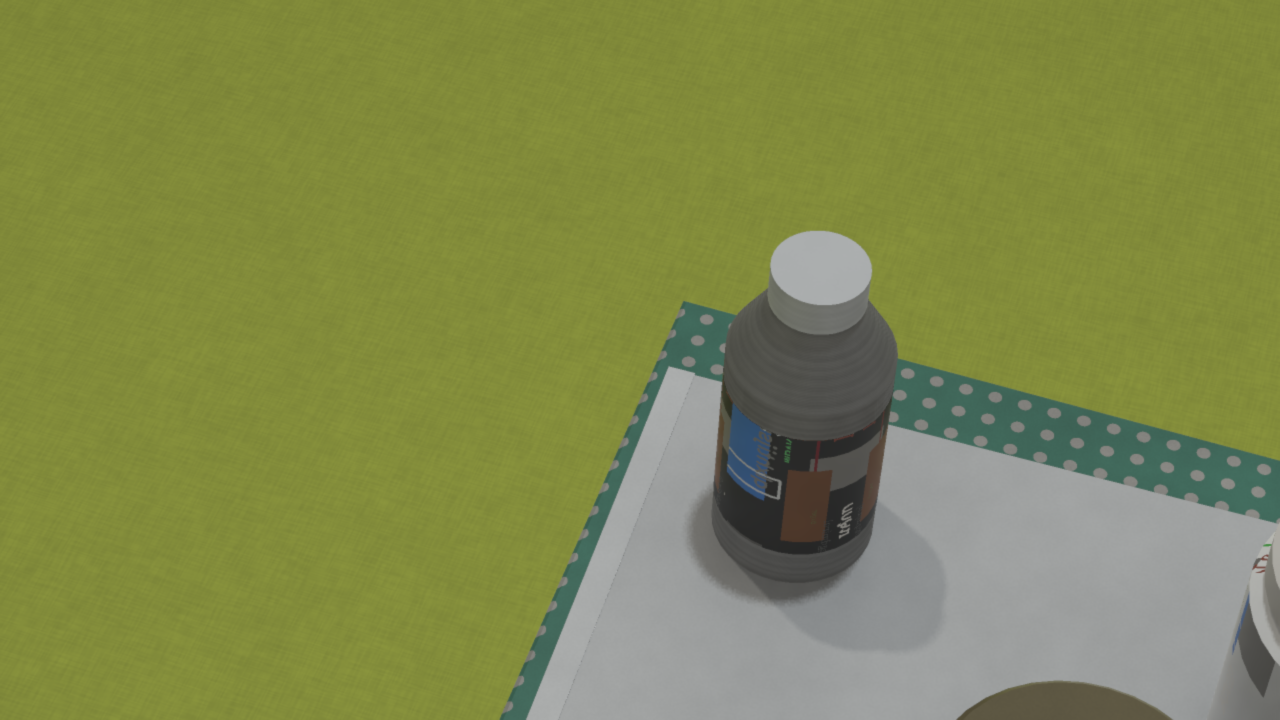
In terms of distance from the camera, by what margin does the point at (498, 6) exceed the point at (709, 366)? Roughly is fine. 115cm
Camera-to-bottle located at (804, 415) range? Roughly is fine. 91cm
Need depth of the point at (1041, 644) from the camera. Roughly is fine. 96cm
I'd like the distance from the camera to the point at (749, 591). Roughly is fine. 97cm
Work out how far the point at (769, 327) is from the camera's viewpoint. Roughly is fine. 91cm
What's the distance to the point at (716, 505) from the camera position? Roughly is fine. 98cm
